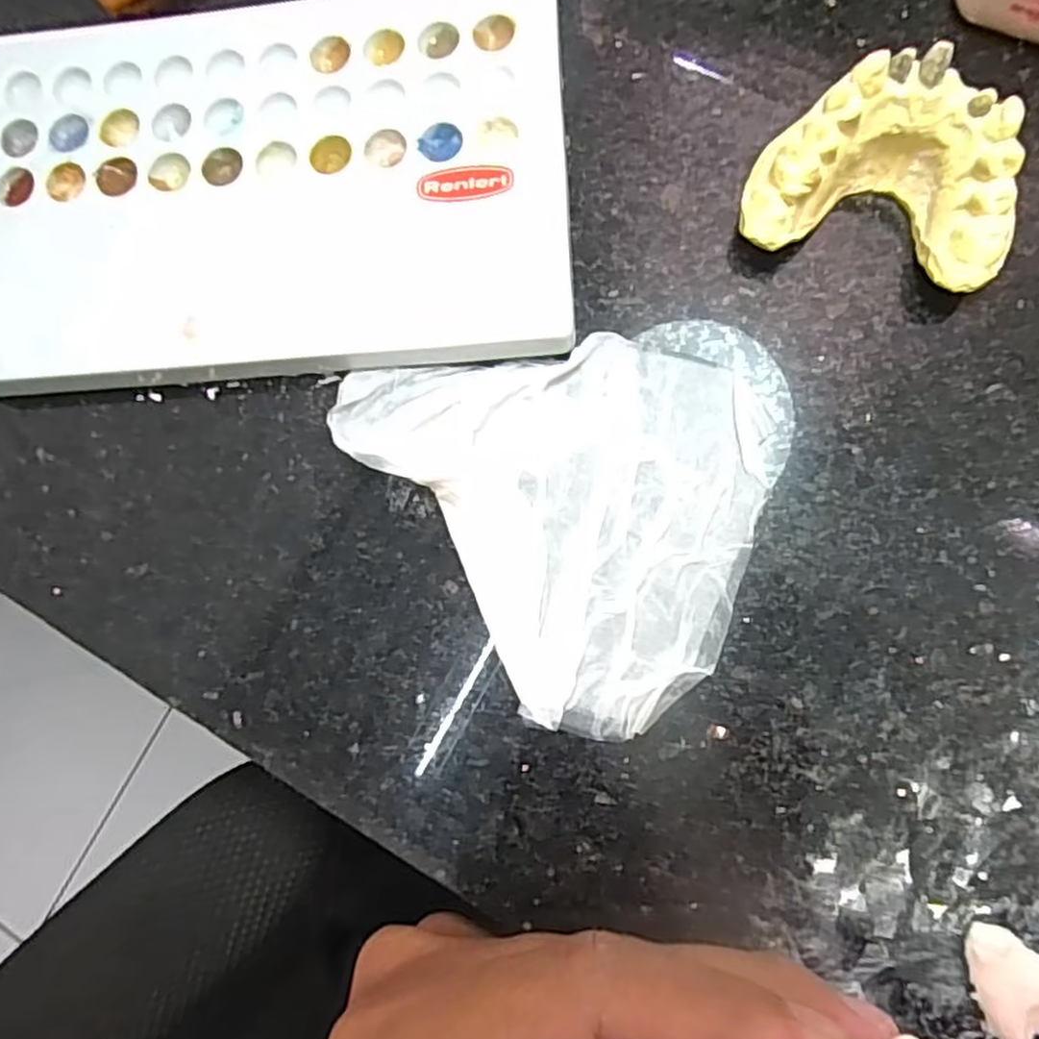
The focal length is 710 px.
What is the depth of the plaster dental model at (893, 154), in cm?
15.4
